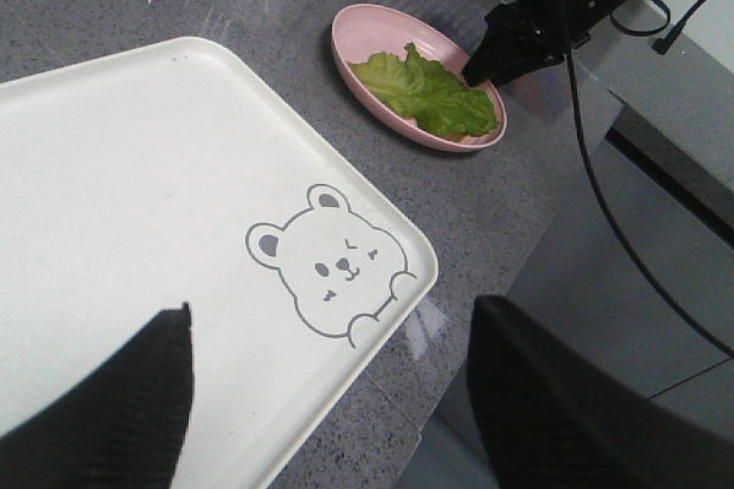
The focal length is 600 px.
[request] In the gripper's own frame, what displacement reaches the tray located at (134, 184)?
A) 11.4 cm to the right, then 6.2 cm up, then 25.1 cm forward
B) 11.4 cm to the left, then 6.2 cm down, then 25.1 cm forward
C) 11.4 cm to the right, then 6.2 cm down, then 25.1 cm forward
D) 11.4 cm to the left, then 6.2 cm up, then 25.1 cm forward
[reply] B)
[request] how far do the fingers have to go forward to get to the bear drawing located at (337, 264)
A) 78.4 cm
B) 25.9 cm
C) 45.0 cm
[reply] B)
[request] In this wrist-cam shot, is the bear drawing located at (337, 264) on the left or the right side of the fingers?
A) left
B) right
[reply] B)
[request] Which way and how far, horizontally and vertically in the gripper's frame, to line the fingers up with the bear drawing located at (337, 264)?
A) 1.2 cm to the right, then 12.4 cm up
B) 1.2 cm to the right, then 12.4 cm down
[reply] B)
